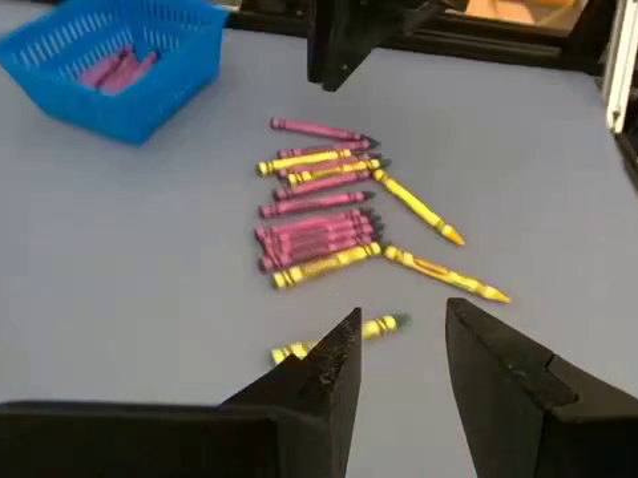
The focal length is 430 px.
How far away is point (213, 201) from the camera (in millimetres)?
325

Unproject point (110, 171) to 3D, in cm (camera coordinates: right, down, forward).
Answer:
(-15.5, -5.0, 33.4)

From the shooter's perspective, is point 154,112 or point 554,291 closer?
point 554,291

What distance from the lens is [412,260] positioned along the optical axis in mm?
298

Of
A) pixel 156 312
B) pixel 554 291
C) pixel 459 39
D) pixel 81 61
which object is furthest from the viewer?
pixel 459 39

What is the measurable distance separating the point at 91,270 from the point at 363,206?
191 millimetres

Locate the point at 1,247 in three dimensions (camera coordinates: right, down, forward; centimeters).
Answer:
(-20.1, 0.6, 28.7)

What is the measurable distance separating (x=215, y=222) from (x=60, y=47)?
0.207 m

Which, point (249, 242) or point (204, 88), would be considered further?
point (204, 88)

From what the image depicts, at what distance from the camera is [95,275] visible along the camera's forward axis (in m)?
0.280

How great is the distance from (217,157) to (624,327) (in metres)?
0.330

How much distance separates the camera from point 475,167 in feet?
1.217

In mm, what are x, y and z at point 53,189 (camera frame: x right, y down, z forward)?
(-188, -35, 320)

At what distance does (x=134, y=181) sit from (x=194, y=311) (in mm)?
122

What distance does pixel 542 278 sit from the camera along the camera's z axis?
0.306 meters

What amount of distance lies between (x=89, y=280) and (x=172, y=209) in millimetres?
72

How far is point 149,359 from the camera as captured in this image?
25.0 cm

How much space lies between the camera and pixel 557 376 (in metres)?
0.062

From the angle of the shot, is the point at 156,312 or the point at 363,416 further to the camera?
the point at 156,312

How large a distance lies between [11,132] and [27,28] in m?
0.079

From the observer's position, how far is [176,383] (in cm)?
24.2

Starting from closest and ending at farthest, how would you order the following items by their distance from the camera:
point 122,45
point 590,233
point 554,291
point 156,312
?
1. point 156,312
2. point 554,291
3. point 590,233
4. point 122,45

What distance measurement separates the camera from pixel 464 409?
0.085 metres
